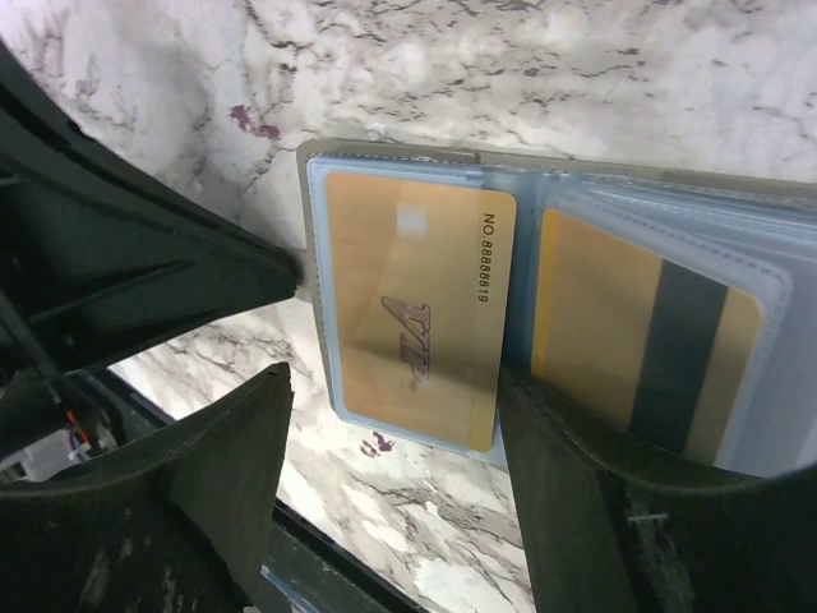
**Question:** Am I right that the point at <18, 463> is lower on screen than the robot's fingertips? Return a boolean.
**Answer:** True.

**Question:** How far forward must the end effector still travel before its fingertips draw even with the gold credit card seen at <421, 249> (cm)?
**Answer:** Approximately 1.9 centimeters.

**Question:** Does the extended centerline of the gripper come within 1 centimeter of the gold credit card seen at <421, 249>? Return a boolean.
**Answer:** False

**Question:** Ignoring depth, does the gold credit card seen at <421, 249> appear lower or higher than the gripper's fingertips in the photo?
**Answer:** Higher.

